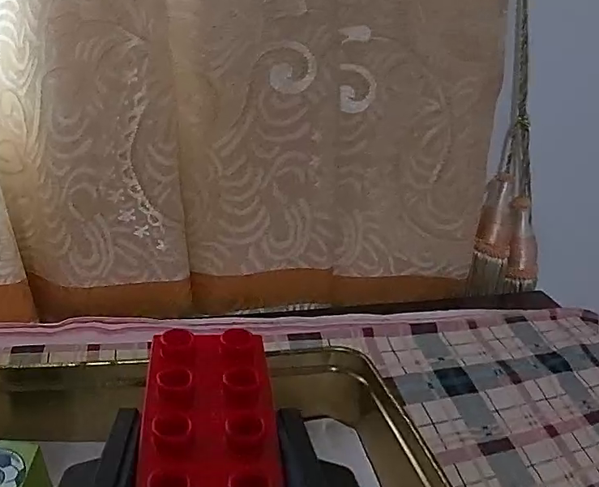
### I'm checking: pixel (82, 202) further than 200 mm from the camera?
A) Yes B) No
A

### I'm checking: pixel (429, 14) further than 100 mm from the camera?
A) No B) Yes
B

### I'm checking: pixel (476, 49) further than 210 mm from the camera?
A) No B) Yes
B

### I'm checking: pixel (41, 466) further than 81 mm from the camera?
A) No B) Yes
B

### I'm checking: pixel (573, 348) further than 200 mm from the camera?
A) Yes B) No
A

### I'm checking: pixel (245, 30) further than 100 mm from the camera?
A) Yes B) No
A

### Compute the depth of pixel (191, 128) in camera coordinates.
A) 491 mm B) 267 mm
B

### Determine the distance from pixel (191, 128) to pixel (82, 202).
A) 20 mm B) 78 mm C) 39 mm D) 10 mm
B

